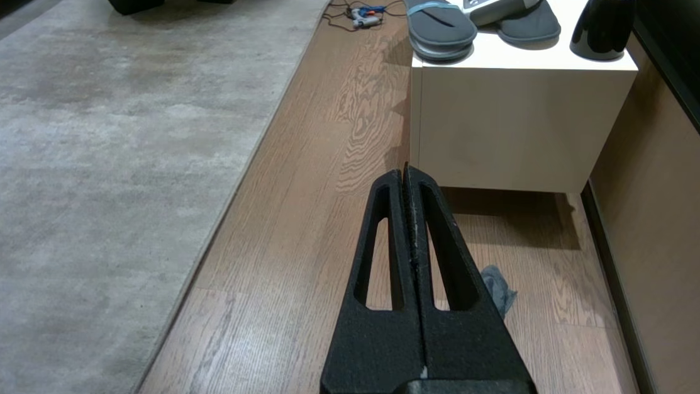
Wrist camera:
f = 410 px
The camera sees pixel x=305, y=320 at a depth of 837 millimetres.
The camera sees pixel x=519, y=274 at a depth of 864 millimetres.
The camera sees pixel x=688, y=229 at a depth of 584 millimetres.
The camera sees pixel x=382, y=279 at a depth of 906 millimetres.
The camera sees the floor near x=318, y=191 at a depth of 1089 millimetres.
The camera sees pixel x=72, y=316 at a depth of 889 millimetres.
